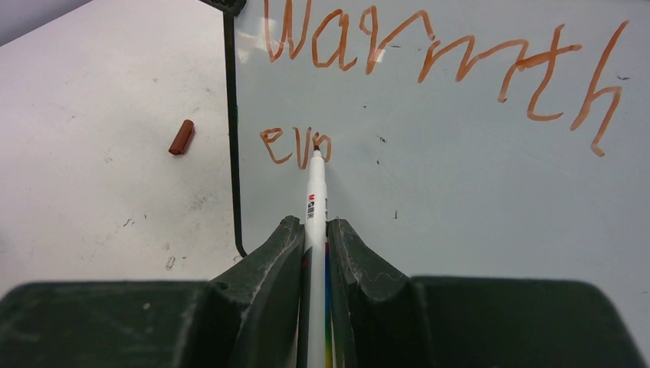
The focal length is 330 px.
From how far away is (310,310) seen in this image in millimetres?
104

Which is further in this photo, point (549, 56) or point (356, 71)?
point (356, 71)

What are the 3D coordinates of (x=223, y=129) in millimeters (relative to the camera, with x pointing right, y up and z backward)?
(-108, 58, -360)

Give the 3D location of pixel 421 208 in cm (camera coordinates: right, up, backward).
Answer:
(5.6, -1.5, -19.1)

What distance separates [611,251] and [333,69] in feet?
0.554

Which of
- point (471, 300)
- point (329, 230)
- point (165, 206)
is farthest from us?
point (165, 206)

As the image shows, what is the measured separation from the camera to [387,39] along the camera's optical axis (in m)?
0.152

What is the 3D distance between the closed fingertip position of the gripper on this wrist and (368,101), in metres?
0.068

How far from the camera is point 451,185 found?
0.177 meters

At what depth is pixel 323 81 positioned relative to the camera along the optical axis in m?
0.171

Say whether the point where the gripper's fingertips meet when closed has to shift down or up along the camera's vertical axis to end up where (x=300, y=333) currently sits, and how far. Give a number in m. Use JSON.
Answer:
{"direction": "down", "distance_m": 0.027}

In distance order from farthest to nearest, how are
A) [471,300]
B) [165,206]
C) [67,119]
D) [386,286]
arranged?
1. [67,119]
2. [165,206]
3. [386,286]
4. [471,300]

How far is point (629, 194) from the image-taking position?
0.496 feet

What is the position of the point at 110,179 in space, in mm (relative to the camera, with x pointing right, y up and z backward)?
(-212, 4, -329)

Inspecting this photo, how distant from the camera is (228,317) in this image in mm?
40

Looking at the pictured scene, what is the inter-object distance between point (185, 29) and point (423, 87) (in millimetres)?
420

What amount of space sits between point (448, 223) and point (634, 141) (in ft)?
0.292

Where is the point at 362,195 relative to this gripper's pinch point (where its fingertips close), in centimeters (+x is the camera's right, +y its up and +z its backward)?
(2.7, 1.1, -5.0)

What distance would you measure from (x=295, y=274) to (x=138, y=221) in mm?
265

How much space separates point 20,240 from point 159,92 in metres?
0.203

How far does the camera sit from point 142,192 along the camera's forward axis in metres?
0.320

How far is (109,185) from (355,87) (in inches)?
11.03

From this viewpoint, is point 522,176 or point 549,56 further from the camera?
point 522,176

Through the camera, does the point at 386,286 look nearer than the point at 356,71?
Yes

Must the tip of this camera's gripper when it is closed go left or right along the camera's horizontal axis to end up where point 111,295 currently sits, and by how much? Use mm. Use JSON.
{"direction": "left", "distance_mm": 17}

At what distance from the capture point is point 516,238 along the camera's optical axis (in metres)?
0.181

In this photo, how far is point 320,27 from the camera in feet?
0.519
